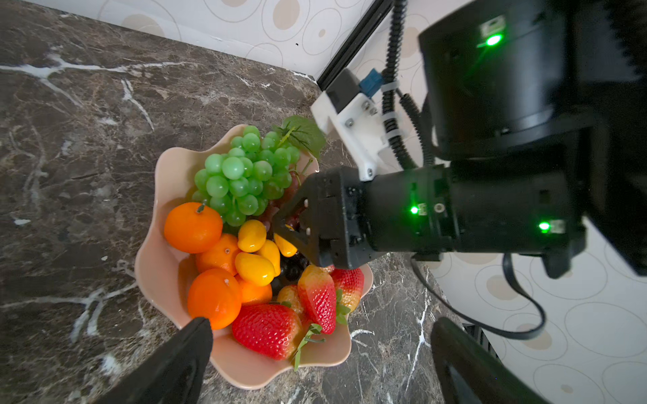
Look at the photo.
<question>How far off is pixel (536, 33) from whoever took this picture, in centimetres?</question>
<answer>It's roughly 8.5 centimetres from the lens.</answer>
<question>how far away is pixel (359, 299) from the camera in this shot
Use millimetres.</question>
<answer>252 millimetres from the camera.</answer>
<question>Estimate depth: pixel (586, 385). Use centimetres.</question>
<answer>About 46.4 centimetres.</answer>
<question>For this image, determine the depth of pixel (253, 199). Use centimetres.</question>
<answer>Estimated at 21.6 centimetres.</answer>
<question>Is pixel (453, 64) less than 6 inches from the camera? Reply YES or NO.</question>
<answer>YES</answer>
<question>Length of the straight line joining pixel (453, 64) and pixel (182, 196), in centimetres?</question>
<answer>roughly 22.1 centimetres</answer>
